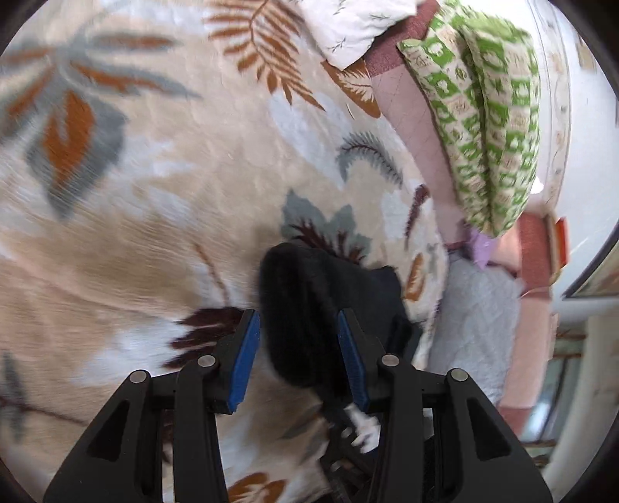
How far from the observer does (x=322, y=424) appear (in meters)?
0.233

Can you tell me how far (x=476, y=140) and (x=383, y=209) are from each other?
0.772 ft

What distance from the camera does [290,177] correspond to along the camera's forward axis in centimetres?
18.6

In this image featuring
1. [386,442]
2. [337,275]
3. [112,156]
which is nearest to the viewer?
[386,442]

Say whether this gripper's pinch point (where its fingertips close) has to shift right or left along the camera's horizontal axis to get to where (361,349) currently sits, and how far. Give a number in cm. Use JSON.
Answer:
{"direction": "right", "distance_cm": 2.5}

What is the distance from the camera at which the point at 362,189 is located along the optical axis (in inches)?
11.02

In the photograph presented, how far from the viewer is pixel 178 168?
0.374 feet

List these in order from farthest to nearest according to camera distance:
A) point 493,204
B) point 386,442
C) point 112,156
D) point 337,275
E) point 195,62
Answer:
point 493,204, point 337,275, point 195,62, point 112,156, point 386,442

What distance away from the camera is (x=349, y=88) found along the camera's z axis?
0.878 ft

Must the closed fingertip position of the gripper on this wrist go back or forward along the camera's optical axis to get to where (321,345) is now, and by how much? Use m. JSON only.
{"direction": "forward", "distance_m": 0.033}

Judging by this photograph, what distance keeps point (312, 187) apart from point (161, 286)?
5.95 inches

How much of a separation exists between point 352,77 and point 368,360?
1.143 ft

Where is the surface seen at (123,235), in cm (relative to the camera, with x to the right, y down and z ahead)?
(-8.3, -0.9, 9.2)

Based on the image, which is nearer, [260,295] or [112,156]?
[112,156]

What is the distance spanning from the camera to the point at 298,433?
0.200 m

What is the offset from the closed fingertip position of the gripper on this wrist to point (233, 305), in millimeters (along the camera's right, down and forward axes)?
(-40, -2, 15)

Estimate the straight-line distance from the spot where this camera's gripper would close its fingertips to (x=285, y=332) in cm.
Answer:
4.0

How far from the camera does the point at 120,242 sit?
9.1 cm

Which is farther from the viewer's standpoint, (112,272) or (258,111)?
(258,111)

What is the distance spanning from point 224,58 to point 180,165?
3.83 inches

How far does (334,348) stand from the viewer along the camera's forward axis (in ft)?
0.542

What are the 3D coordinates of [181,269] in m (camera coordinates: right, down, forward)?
(-0.062, 0.009, 0.118)

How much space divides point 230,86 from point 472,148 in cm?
41.0

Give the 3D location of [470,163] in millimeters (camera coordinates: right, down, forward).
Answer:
(328, -171, 342)

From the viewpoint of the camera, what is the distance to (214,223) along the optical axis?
0.134 m

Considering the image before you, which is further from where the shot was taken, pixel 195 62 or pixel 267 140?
pixel 267 140

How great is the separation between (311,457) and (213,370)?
0.259m
